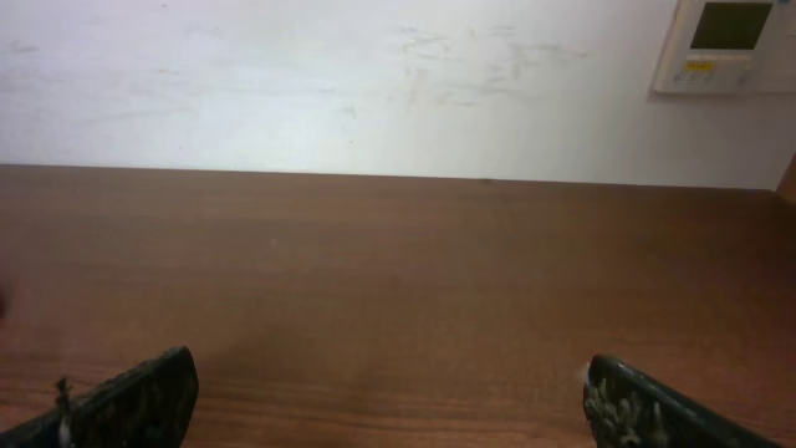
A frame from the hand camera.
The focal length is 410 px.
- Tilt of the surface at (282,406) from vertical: 90°
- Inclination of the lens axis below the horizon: 29°
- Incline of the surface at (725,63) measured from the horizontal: 89°
